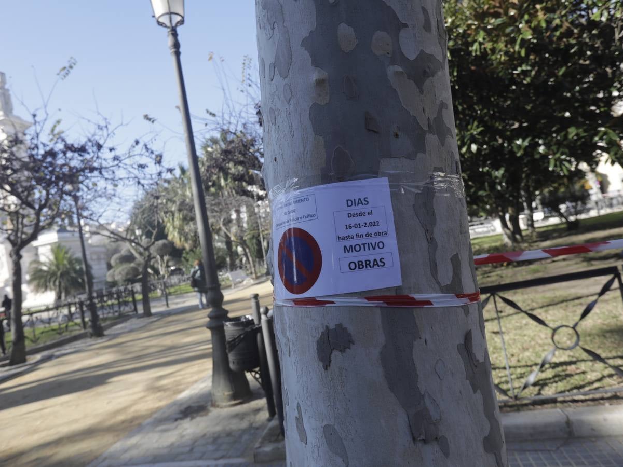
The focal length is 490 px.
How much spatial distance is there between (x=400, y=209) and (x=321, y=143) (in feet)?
0.74

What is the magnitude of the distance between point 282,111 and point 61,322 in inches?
773

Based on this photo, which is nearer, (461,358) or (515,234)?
(461,358)

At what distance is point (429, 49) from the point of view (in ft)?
3.82

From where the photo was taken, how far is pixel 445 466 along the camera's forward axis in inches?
41.0

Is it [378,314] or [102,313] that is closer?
[378,314]

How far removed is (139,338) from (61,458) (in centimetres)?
866

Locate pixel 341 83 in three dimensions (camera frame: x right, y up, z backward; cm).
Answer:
(7, 33, -109)

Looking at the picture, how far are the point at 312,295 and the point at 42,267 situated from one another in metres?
40.2

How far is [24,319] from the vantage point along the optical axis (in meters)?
23.1

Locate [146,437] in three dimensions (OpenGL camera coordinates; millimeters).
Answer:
(-1739, -2149, -5160)

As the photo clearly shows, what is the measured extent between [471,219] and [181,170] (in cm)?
2196

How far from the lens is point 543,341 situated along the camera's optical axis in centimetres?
609

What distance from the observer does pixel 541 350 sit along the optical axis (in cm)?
572

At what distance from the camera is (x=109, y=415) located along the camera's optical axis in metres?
6.28

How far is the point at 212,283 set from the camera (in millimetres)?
6195

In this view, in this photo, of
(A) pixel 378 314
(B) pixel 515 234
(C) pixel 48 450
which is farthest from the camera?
(B) pixel 515 234

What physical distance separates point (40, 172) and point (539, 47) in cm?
1181

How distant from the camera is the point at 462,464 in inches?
41.8

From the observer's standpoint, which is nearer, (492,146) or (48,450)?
(48,450)

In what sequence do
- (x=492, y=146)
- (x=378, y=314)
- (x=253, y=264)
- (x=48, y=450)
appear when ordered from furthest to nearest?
(x=253, y=264) > (x=492, y=146) > (x=48, y=450) > (x=378, y=314)

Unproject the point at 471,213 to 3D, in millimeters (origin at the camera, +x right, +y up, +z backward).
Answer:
(5520, 690, -17133)

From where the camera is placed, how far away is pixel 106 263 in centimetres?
5204
